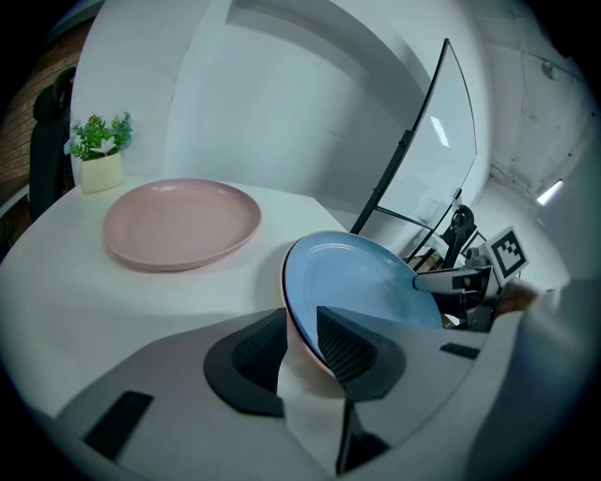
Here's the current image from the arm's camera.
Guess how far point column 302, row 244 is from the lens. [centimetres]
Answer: 18.6 cm
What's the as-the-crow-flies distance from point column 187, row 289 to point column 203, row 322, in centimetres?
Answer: 4.2 cm
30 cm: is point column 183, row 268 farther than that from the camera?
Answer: No
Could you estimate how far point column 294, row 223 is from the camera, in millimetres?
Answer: 334 mm
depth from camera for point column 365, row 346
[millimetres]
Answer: 54 mm
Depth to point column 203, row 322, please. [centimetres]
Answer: 10.7 cm
